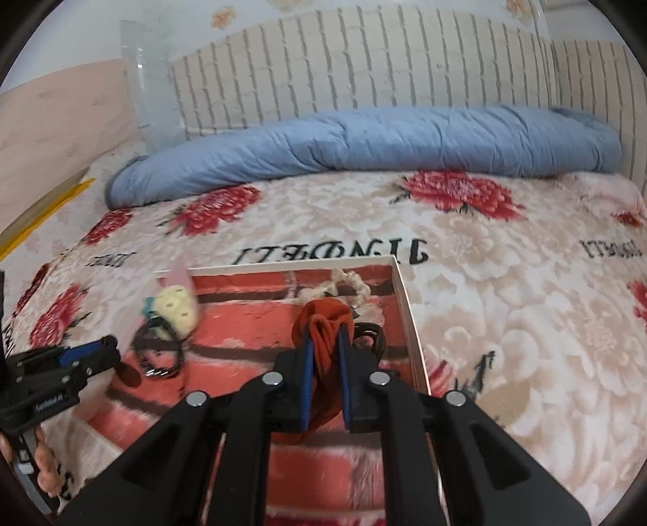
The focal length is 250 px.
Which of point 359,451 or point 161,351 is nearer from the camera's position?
point 359,451

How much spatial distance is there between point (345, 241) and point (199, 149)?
2.147 feet

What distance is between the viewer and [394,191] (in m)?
0.483

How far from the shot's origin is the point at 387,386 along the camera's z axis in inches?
2.71

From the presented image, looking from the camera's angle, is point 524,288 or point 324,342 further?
point 524,288

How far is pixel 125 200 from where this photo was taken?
0.742 meters

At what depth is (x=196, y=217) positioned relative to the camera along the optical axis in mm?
518

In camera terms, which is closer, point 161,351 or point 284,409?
point 284,409

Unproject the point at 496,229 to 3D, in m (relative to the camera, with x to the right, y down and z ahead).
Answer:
(0.270, -0.057, 0.320)

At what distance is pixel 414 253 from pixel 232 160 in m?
0.569

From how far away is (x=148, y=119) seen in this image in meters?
0.894

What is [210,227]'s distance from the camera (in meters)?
0.480

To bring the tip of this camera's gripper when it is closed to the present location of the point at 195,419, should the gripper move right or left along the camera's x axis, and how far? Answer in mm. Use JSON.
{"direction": "left", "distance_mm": 37}

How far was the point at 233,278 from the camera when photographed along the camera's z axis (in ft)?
0.966

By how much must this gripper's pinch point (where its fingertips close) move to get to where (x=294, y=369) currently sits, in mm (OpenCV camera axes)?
(-11, 0, -47)

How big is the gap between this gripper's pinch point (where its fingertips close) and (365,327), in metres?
0.064

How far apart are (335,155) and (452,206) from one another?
32.3cm

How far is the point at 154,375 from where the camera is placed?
19.2 centimetres

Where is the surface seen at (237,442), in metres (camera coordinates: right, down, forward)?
(-0.021, 0.042, 0.046)

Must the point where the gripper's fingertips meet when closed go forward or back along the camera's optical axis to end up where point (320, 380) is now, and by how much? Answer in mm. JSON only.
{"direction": "back", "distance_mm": 31}

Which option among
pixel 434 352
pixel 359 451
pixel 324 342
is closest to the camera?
pixel 324 342

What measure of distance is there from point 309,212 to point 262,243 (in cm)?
11.4

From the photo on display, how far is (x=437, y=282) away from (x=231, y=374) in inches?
9.45

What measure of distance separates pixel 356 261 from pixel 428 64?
3.193 feet

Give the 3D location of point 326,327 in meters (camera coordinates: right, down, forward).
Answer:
(0.001, 0.027, 0.105)

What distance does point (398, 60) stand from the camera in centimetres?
70.1

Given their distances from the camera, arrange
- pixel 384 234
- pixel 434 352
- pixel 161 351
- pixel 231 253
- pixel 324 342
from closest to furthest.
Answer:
1. pixel 324 342
2. pixel 434 352
3. pixel 161 351
4. pixel 384 234
5. pixel 231 253
